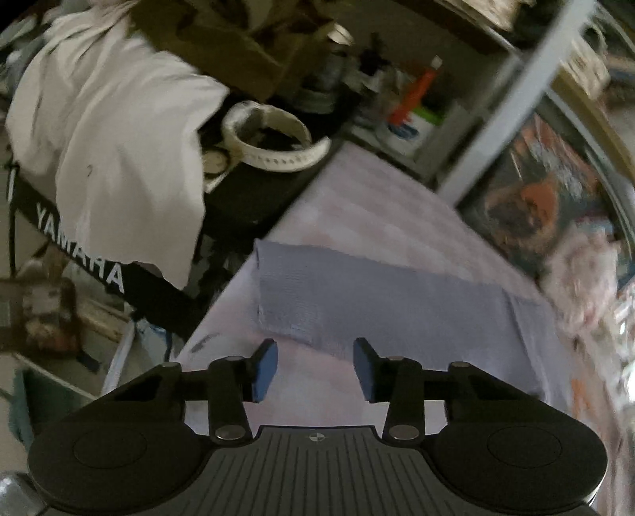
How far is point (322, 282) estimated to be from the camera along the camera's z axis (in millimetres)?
219

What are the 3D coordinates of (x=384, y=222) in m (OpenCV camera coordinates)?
(0.072, -0.056, 0.314)

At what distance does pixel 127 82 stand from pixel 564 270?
67.0 centimetres

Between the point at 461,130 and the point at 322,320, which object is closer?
the point at 322,320

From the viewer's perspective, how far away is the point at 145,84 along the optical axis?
17.8cm

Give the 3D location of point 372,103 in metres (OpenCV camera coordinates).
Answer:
(0.101, -0.324, 0.488)

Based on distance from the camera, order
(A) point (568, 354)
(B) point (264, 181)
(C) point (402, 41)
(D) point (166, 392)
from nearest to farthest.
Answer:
(D) point (166, 392) → (B) point (264, 181) → (A) point (568, 354) → (C) point (402, 41)

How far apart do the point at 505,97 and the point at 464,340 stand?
1.181 feet

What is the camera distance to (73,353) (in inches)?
24.04

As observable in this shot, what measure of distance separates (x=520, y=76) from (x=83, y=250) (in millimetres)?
593

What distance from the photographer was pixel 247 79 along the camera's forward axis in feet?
0.744

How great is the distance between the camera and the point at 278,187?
24.1cm

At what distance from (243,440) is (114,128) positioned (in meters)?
0.242

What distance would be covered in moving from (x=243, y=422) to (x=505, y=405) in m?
0.068

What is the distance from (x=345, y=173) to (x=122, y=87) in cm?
27.0

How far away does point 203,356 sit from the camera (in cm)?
14.6

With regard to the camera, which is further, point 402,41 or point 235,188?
point 402,41

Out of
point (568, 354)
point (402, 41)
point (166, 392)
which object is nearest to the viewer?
point (166, 392)

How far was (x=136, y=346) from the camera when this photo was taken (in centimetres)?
70.2

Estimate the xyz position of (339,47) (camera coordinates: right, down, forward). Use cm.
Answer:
(2.4, -25.6, 26.2)

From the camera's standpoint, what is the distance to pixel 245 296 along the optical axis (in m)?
0.183

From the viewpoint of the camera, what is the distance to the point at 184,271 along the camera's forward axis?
0.220 metres

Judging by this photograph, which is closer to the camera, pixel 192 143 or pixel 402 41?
pixel 192 143
